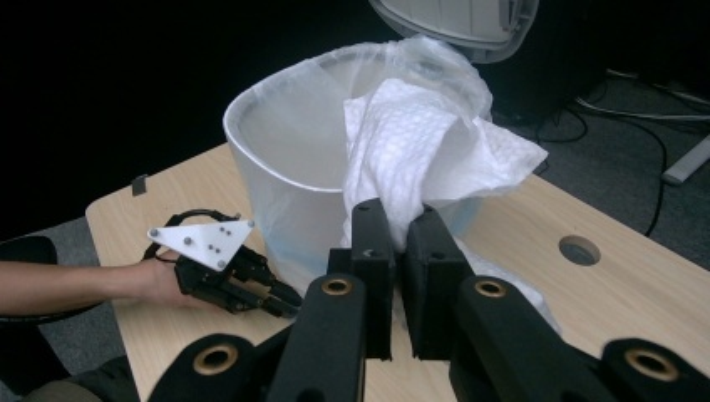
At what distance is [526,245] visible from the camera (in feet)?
1.58

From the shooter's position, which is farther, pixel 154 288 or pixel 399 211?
pixel 154 288

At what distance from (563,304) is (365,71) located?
0.35 meters

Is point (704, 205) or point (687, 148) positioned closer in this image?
point (704, 205)

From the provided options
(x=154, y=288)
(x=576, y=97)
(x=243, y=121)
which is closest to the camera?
(x=243, y=121)

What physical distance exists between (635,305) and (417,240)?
46.2cm

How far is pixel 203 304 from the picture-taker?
39.7 cm

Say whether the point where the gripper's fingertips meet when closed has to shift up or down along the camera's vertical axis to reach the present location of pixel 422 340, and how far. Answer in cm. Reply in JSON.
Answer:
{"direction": "down", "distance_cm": 2.4}

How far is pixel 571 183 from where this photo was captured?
149.7cm

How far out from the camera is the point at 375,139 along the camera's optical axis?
0.13m

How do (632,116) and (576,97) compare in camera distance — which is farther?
(576,97)

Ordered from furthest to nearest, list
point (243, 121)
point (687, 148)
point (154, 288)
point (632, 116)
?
1. point (632, 116)
2. point (687, 148)
3. point (154, 288)
4. point (243, 121)

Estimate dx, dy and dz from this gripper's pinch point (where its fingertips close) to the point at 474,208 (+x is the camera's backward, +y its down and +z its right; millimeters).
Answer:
(-210, 0, 98)

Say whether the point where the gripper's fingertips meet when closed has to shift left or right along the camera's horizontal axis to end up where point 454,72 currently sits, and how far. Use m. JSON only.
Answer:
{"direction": "right", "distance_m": 0.081}

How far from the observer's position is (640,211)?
4.498 feet

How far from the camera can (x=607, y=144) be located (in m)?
1.65

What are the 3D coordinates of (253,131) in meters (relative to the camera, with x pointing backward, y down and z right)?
(-0.325, -0.062, -0.090)

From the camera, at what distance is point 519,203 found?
1.753 feet

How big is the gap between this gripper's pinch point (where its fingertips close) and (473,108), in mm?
226

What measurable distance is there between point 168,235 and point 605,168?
1.75m

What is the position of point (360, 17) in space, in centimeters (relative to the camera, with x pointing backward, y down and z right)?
(-151.0, -76.3, 2.7)

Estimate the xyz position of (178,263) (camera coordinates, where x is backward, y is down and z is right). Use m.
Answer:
(-0.365, 0.063, -0.177)

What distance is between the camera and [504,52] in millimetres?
289

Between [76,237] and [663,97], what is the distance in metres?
2.83

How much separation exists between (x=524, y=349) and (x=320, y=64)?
0.35 metres

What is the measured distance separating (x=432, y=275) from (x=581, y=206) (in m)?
0.55

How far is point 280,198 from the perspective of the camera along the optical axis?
25.7 centimetres
